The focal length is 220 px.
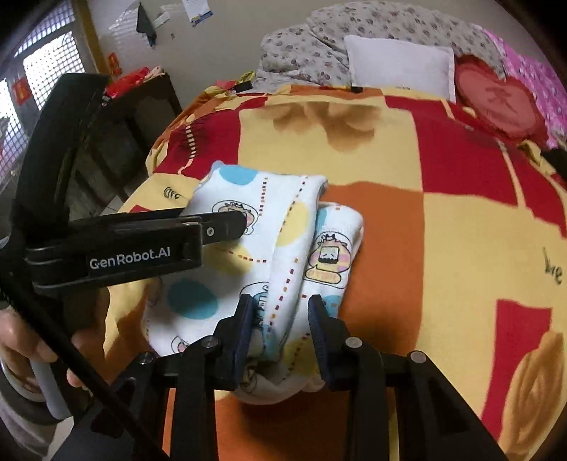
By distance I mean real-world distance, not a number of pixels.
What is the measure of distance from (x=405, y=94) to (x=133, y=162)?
2294 mm

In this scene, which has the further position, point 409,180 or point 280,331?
point 409,180

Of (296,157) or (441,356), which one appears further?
(296,157)

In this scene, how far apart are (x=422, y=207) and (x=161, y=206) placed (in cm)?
33.5

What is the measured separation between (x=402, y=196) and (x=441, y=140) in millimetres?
93

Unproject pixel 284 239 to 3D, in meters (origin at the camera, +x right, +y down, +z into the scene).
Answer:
(0.003, -0.003, 0.126)

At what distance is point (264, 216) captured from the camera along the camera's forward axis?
14.3cm

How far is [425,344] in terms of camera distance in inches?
4.56

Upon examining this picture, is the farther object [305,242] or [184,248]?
[305,242]

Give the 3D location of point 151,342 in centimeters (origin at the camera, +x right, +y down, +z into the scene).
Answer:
(-9.0, 6.9, 12.4)

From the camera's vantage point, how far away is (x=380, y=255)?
16.6 cm

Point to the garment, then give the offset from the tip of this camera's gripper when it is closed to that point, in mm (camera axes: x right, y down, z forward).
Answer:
[294, 216], offset (8, -53, 1)

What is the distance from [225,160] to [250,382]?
298mm

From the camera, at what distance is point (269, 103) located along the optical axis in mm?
378

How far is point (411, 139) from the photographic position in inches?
7.49

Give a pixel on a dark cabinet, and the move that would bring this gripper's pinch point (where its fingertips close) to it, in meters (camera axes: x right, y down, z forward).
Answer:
(140,94), offset (-0.982, -1.094, 0.901)

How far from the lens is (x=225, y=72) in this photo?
1.058 m

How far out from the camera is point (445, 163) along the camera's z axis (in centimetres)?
17.0

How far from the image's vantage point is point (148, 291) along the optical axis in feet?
0.442
